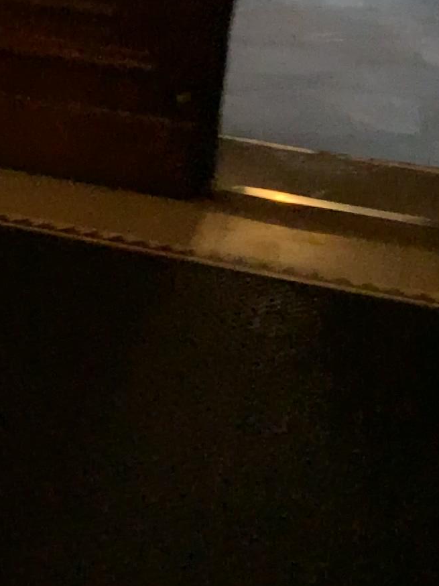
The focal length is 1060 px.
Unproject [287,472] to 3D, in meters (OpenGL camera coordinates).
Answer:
(0.15, -0.39, -2.42)

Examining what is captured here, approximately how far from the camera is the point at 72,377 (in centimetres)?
264

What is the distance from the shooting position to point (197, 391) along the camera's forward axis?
8.73 feet

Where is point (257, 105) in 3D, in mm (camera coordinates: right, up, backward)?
(171, 822, -4648)

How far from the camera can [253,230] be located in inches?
139

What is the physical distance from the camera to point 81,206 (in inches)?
140

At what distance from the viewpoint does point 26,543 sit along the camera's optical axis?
6.89 ft

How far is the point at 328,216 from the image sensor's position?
3.67 m

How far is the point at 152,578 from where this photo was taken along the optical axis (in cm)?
207

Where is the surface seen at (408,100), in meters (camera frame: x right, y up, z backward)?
(0.88, 0.90, -4.98)

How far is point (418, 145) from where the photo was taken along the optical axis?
4494 millimetres

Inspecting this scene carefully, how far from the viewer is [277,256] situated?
340 centimetres
